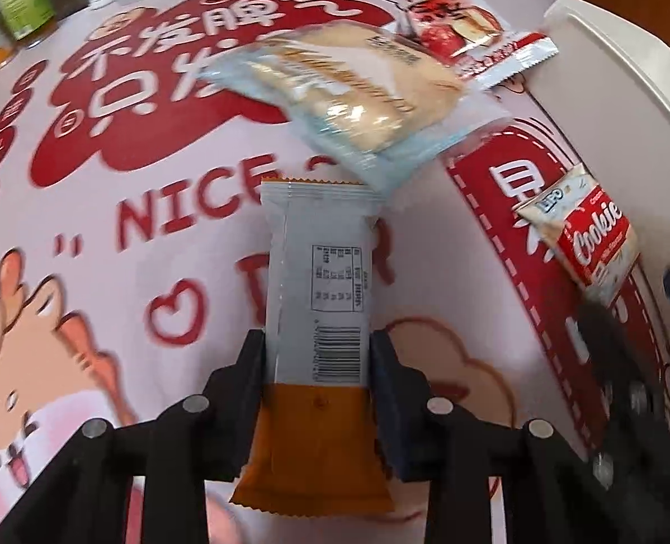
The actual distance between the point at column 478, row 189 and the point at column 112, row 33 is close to 38.6 centimeters.
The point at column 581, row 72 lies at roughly 15.1 centimeters from the camera.
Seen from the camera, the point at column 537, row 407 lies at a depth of 12.7 centimeters.
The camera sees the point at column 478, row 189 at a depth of 17.1 centimeters.
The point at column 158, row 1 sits 27.5 centimeters from the camera.
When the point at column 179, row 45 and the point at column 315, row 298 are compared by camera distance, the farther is the point at column 179, row 45.
